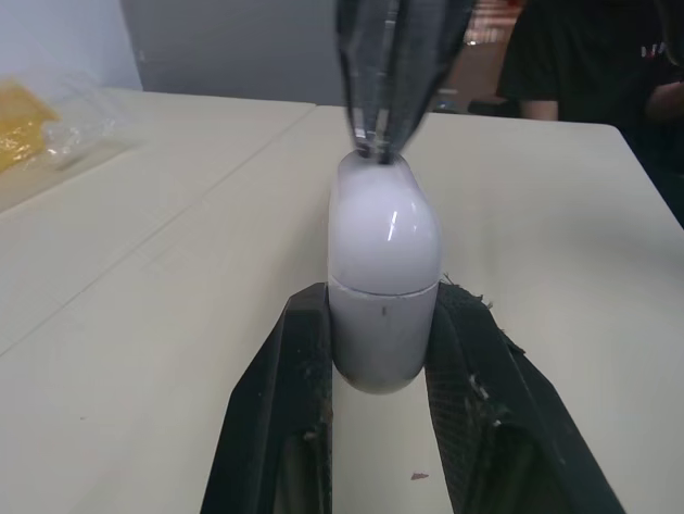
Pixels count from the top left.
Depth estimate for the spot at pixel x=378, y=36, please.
about 75 mm
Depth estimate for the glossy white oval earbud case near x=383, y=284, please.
about 70 mm
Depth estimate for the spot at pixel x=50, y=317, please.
about 253 mm
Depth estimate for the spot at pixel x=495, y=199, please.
about 354 mm
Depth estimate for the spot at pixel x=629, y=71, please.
about 873 mm
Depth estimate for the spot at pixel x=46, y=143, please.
about 413 mm
